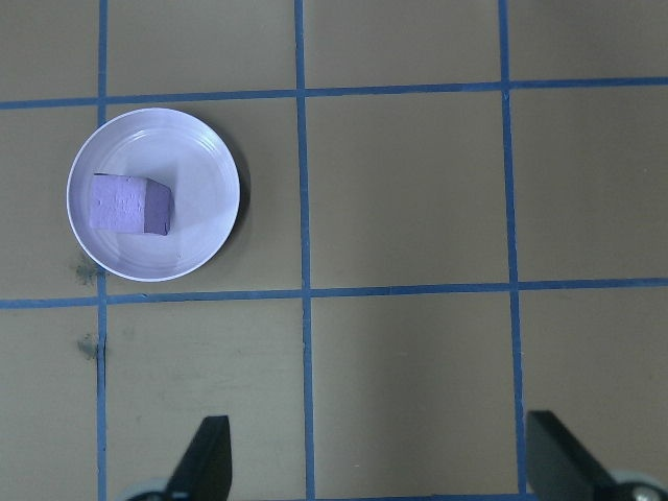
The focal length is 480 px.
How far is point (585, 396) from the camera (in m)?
0.547
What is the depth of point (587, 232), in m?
0.560
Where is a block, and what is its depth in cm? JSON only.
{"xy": [127, 204], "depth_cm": 50.5}
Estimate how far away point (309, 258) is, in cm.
56.5
